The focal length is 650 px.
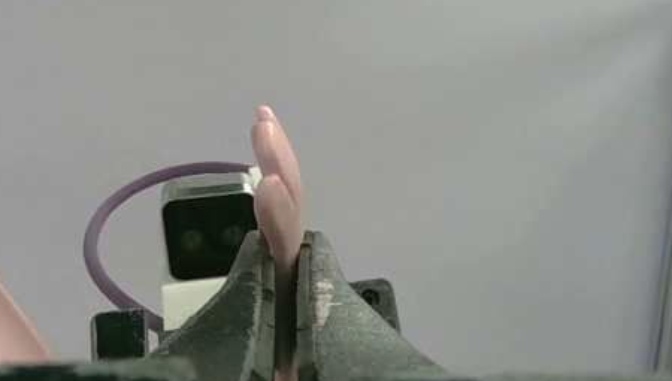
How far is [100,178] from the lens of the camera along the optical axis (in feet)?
2.355

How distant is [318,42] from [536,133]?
11.19 inches

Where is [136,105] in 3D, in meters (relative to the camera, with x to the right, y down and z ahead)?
(-0.230, -0.098, 0.725)

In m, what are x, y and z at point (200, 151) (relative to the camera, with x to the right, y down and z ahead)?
(-0.156, -0.045, 0.734)

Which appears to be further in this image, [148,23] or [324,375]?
[148,23]

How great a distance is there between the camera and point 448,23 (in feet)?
2.553

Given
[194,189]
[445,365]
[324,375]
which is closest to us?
[324,375]

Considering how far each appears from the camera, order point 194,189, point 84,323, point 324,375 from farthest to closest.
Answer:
point 84,323
point 194,189
point 324,375

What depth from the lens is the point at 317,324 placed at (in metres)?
0.091

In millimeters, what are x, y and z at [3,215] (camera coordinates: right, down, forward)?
(-373, 29, 702)

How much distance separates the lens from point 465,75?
2.557ft

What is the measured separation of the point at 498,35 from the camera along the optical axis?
787 mm

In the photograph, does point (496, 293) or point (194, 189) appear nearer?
point (194, 189)

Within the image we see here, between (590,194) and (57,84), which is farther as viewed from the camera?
(590,194)

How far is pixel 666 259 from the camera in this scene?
800 millimetres

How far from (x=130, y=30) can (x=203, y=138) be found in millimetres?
151

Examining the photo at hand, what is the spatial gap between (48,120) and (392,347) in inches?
28.25

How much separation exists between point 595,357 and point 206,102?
549 mm

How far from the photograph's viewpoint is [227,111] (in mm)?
739

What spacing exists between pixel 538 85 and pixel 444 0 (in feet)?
0.505

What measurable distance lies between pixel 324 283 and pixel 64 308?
0.682 m

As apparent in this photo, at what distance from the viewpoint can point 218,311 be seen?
0.317ft

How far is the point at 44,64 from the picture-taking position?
712 millimetres
